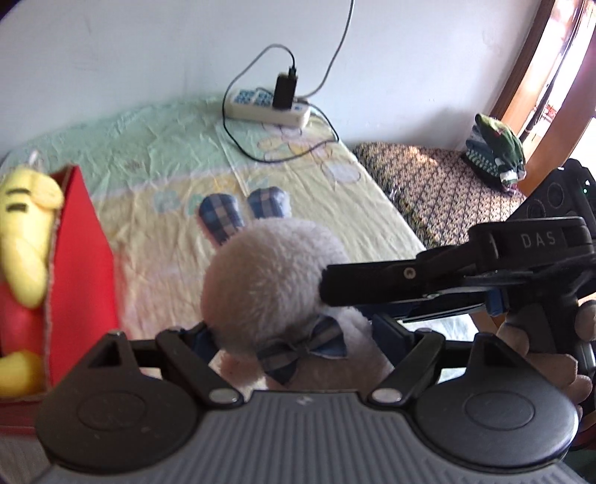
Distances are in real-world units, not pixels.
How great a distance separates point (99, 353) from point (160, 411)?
0.03m

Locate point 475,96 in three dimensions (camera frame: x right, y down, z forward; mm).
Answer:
(648, -583, 809)

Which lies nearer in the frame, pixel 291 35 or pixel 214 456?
pixel 214 456

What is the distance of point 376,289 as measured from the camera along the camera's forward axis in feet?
0.34

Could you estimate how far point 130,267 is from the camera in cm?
25.0

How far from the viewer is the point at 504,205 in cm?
76.8

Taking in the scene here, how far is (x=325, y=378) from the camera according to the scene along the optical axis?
0.10m

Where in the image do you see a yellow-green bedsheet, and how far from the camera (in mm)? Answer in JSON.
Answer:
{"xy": [167, 156], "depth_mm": 371}

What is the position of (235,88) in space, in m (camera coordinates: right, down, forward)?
(-0.162, -0.355, 0.533)

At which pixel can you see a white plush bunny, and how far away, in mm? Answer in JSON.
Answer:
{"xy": [268, 276], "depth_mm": 102}

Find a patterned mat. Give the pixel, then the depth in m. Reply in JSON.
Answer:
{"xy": [439, 186], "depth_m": 0.708}

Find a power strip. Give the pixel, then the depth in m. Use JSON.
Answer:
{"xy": [268, 107], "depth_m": 0.461}

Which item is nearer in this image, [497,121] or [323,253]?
[323,253]

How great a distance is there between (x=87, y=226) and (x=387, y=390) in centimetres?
24.1

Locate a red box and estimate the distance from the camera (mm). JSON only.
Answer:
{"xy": [80, 268], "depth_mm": 150}

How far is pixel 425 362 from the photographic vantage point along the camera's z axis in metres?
0.07

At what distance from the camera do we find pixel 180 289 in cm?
25.1

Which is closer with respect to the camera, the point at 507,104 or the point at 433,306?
the point at 433,306

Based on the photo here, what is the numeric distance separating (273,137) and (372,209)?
214 mm

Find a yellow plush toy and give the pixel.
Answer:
(25,238)

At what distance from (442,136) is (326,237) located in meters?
1.06

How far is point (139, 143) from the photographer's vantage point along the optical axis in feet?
1.26

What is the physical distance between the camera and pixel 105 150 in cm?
35.7
